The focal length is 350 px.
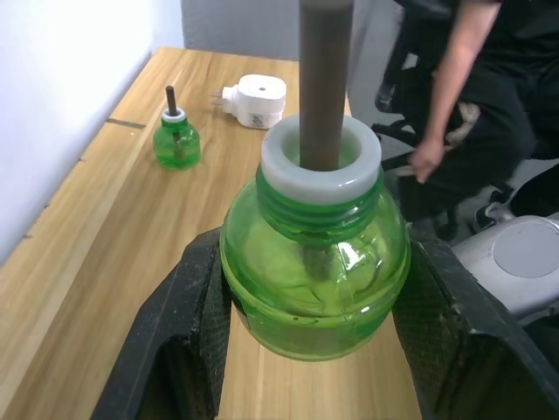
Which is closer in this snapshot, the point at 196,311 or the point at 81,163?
the point at 196,311

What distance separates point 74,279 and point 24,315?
33 mm

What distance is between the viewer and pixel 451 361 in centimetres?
6.2

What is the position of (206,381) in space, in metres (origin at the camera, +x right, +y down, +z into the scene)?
(-0.013, 0.032, 0.064)

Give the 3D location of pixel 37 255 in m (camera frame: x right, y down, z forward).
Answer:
(-0.161, 0.032, 0.231)

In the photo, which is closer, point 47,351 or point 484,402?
point 484,402

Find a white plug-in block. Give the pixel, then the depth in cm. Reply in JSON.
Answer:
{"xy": [255, 98], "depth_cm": 31.5}

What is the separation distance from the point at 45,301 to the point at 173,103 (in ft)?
0.51

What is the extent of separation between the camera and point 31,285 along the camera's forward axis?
0.717ft

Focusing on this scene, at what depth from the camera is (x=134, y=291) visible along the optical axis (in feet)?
0.72

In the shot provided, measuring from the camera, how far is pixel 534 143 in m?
0.88

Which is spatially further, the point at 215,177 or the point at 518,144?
the point at 518,144

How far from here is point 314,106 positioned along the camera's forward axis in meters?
0.06

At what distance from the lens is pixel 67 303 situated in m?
0.21

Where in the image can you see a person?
(472, 87)

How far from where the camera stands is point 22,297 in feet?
0.70

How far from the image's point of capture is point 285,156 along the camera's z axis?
6.3cm

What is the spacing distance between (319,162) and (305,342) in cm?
3.9
